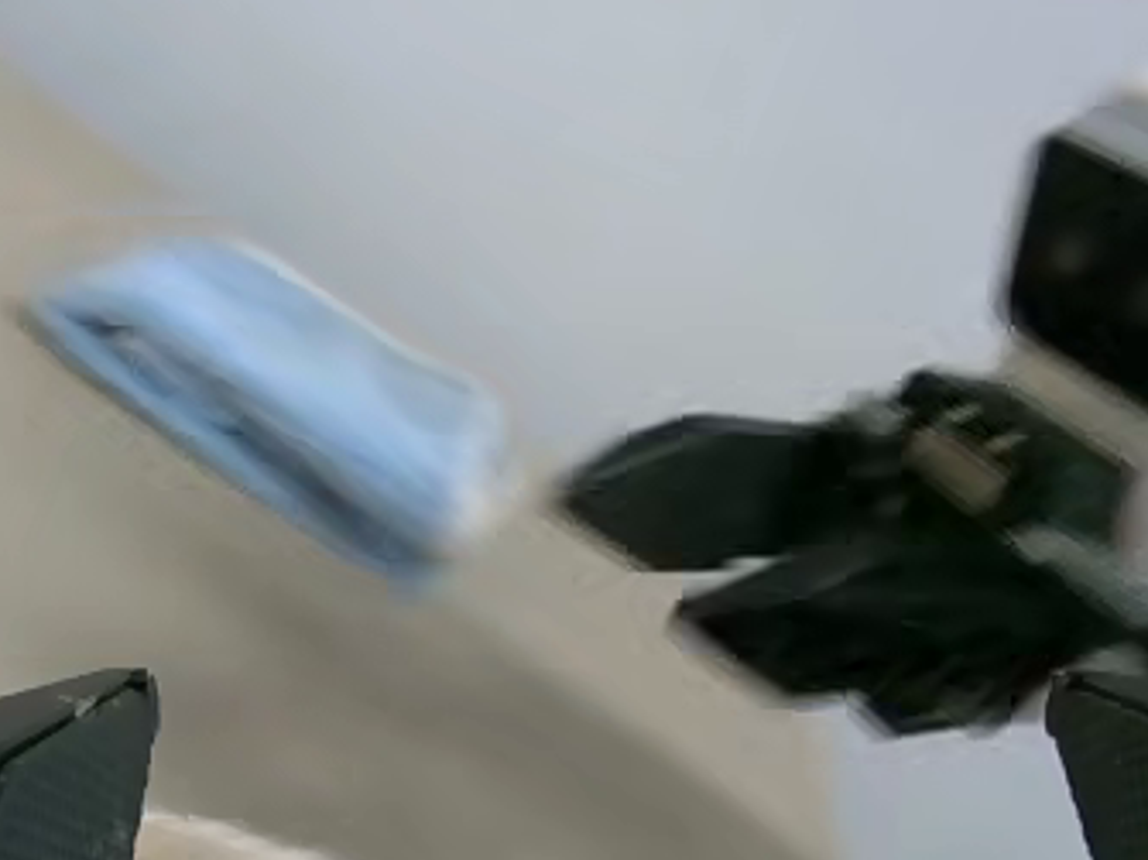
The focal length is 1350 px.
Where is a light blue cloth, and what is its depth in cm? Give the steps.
Location: (337, 426)
Endpoints: (105, 268), (479, 517)
Size in the image = √((479 - 105)² + (517 - 268)²) = 449 px
Real size ≈ 15.9 cm
Depth = focal length · real size / size in the image = 1350 · 15.9 / 449 = 47.8 cm
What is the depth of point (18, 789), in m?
0.076
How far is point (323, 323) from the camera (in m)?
0.518
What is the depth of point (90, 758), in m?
0.089
